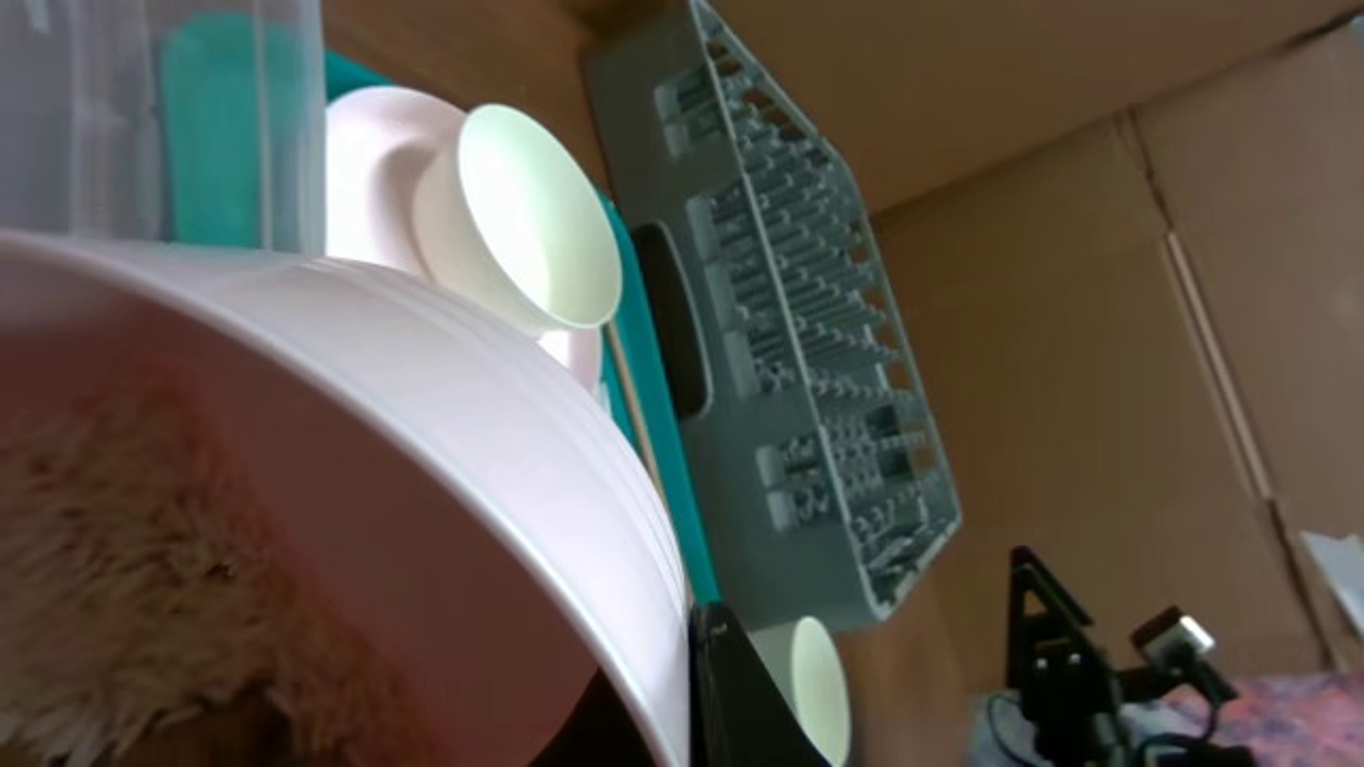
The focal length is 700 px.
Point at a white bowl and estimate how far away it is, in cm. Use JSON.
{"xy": [442, 467], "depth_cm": 6.3}
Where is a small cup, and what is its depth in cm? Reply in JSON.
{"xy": [508, 216], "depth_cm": 34.6}
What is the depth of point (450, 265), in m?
0.316
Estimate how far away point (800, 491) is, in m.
0.475
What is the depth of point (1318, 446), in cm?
88.7
